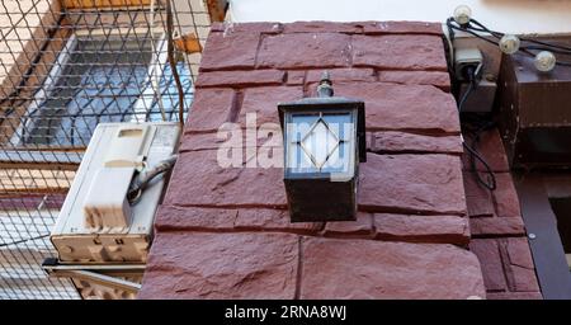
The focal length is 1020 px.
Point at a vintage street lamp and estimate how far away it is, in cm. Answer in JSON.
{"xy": [322, 155], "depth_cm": 223.2}
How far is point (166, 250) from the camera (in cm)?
238.3
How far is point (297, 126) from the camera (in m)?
2.27
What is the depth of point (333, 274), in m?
2.29
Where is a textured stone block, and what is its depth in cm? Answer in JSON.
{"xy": [387, 271], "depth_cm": 229.6}
